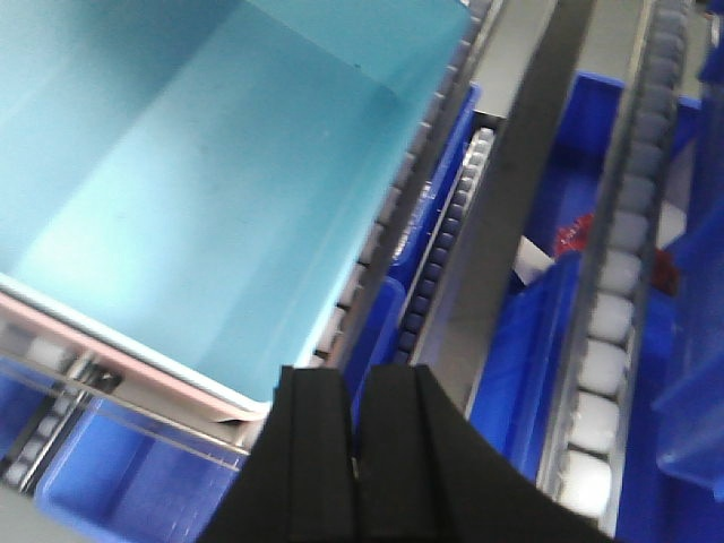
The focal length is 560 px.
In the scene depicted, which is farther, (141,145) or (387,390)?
(141,145)

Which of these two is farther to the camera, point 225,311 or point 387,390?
point 225,311

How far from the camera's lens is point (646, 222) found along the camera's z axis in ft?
1.358

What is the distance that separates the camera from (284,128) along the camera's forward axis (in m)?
0.431

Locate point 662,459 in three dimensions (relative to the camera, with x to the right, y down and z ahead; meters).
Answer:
(0.171, 0.118, 0.319)

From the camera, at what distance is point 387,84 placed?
0.473m

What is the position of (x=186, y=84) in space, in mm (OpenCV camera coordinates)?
(-129, -124, 418)

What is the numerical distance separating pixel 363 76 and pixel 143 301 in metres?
0.256

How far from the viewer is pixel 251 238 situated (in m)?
0.389

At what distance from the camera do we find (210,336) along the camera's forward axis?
1.170ft

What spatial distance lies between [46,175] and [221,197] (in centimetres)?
10.8

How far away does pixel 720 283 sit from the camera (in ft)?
1.063

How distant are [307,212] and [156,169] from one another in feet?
0.351

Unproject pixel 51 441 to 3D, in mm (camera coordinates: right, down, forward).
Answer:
(-456, 281, 835)

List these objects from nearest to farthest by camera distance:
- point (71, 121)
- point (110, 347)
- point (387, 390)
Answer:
1. point (387, 390)
2. point (110, 347)
3. point (71, 121)

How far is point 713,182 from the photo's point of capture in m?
0.388

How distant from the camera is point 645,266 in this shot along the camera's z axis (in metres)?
0.399

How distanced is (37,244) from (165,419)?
13.3 centimetres

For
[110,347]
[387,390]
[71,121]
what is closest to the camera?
[387,390]

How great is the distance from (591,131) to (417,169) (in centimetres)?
65.8

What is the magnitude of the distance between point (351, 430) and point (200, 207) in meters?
0.317

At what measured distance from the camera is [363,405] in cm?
9.9

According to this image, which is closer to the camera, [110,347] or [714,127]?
[110,347]
